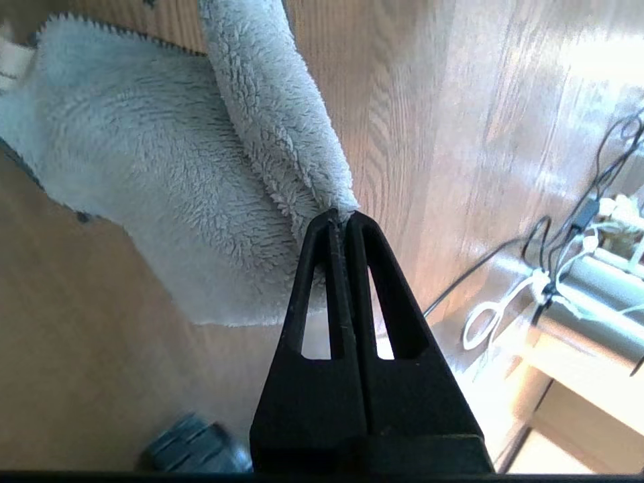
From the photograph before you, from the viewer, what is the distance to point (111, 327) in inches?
12.99

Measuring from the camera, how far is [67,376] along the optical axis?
31.9 cm

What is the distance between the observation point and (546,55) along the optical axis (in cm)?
66.6

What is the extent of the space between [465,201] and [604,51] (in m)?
0.437

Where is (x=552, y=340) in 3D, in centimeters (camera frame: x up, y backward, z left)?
(-32.1, -143.0, -74.5)

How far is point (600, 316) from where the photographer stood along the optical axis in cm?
126.3

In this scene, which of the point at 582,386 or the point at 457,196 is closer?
the point at 457,196

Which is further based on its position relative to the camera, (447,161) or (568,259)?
(568,259)

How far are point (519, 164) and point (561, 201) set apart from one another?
0.361m

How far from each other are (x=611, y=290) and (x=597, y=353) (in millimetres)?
191

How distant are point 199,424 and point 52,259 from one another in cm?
20.2

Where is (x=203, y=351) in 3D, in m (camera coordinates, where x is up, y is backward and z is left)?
(-0.107, -0.418, 0.115)

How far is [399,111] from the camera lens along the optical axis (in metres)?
0.476

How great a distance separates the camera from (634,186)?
140.4cm

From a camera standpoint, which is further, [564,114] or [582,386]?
[582,386]

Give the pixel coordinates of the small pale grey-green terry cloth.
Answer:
(163, 200)

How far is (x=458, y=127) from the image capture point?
1.904 feet

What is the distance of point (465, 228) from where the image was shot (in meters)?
0.737
